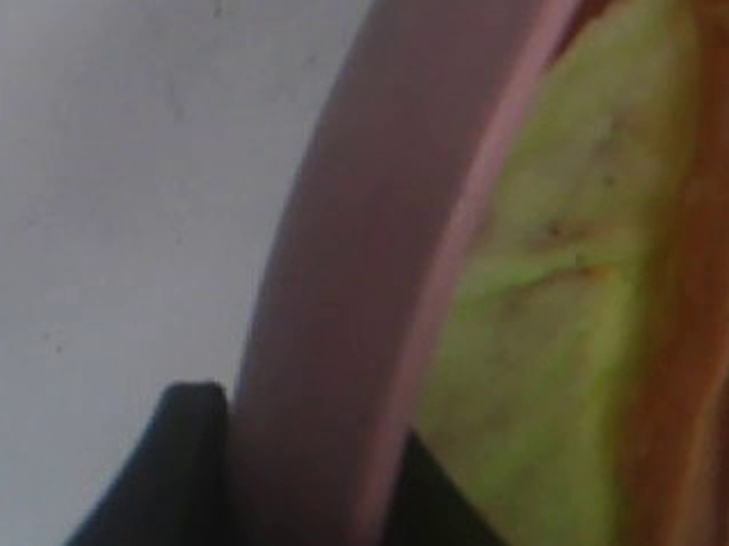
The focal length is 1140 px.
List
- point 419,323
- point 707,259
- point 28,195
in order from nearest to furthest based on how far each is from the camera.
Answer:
point 419,323 < point 707,259 < point 28,195

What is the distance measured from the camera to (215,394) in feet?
0.371

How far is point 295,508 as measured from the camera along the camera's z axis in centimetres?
9.0

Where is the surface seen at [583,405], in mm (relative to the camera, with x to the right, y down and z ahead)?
(22, 13, 123)

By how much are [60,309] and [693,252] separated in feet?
0.557

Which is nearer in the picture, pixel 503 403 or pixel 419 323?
pixel 419 323

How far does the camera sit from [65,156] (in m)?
0.243

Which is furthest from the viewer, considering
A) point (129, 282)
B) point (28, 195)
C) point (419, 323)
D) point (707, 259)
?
point (129, 282)

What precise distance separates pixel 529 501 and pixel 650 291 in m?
0.026

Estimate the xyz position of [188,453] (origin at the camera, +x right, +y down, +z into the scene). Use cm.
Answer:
(-1.5, 1.5, 9.9)

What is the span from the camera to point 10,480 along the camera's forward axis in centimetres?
26.2

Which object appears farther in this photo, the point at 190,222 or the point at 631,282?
the point at 190,222

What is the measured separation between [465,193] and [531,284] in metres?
0.038

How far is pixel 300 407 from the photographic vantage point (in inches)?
3.55

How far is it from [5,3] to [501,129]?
0.169 meters

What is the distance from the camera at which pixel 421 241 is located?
84 millimetres

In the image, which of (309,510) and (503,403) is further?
(503,403)

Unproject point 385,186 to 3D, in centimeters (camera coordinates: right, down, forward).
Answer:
(0.2, -0.7, 8.7)

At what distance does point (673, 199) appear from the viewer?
11.9cm

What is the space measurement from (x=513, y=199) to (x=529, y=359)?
17 millimetres

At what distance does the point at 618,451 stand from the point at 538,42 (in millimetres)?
56

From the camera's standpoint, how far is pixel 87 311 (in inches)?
10.24

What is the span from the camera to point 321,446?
3.49 inches
